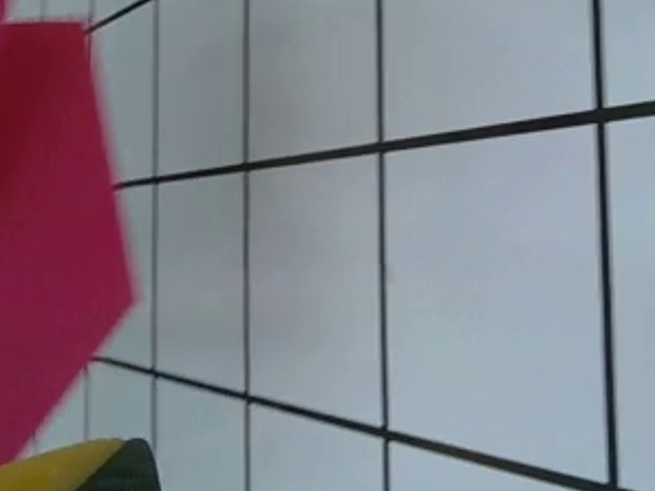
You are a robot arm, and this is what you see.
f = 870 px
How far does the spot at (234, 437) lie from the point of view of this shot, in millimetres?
approximately 404 millimetres

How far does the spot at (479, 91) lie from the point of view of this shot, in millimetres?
approximately 265 millimetres

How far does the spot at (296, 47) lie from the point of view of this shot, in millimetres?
approximately 356 millimetres

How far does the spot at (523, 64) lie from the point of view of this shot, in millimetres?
approximately 249 millimetres

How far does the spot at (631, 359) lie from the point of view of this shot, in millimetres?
approximately 221 millimetres

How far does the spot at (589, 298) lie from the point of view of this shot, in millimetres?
approximately 231 millimetres

